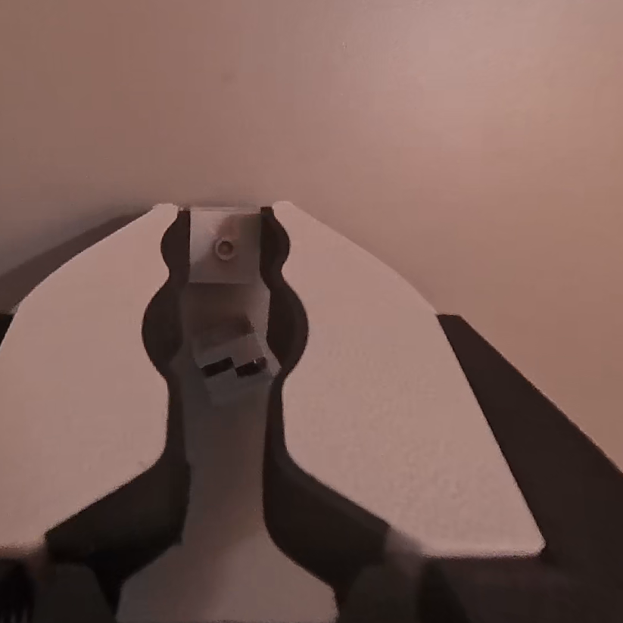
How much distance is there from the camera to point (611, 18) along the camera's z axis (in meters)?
0.16

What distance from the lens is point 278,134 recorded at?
15.0 cm

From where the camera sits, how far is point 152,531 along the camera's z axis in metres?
0.07

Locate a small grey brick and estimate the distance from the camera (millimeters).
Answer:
[222, 245], 138 millimeters

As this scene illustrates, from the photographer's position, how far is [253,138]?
0.15m

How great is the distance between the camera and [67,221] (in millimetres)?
144
